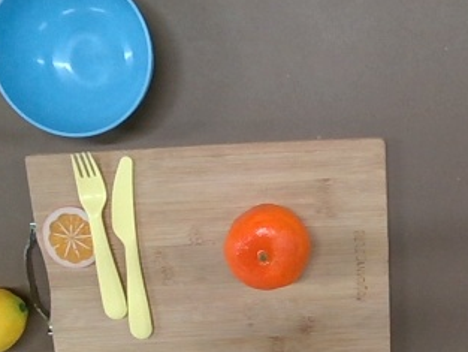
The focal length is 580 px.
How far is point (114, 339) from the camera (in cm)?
56.3
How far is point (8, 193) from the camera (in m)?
0.55
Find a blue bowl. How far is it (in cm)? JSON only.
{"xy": [69, 41], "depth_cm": 50.7}
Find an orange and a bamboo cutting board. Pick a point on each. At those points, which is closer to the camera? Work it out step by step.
Orange: at (268, 240), depth ≈ 48.4 cm
Bamboo cutting board: at (225, 334), depth ≈ 56.1 cm
Comparison: 48.4 < 56.1
Closer to the camera: orange
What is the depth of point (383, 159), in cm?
52.5
